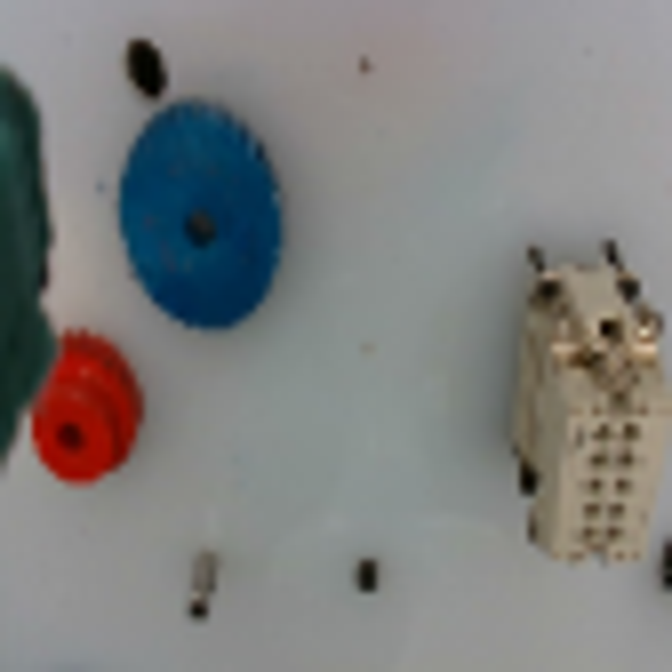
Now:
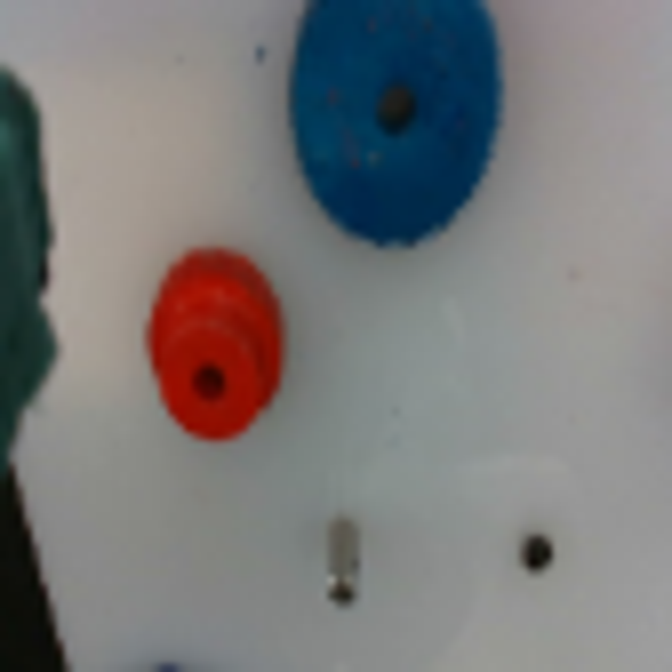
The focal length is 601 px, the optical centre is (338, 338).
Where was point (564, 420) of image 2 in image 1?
out of view
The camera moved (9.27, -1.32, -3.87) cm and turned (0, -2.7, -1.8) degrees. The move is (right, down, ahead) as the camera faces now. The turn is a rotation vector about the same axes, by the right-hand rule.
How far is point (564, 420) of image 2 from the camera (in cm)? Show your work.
Same point in image 1: out of view, so can't triangulate
Depth: about 33.3 cm
